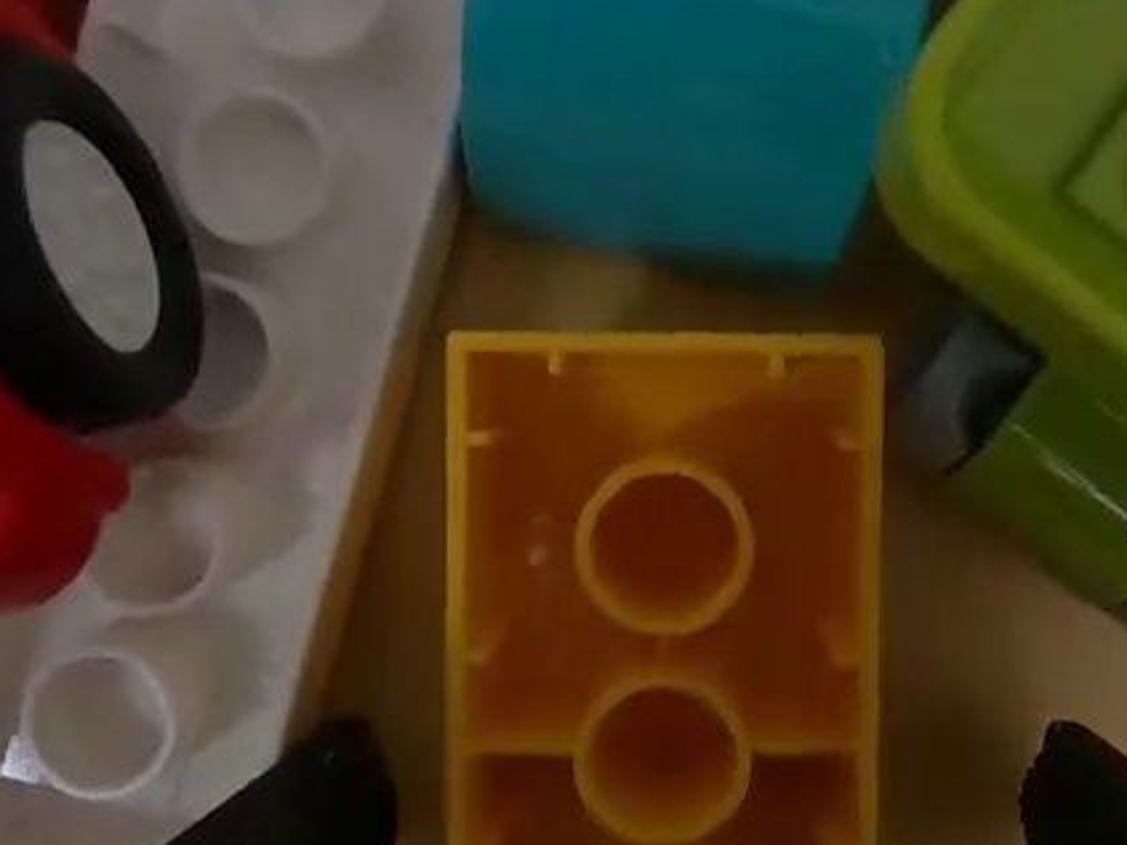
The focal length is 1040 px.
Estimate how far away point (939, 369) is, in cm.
8.6
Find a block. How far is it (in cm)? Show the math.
Pixel: (664, 499)
Endpoints: (448, 683), (875, 683)
Size in the image = 875 − 448 = 427 px
Physical size ≈ 3.1 cm
Distance from the camera = focal length × physical size ÷ size in the image = 1040 × 3.1 ÷ 427 = 7.6 cm
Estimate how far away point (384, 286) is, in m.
0.092
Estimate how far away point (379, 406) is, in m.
0.093
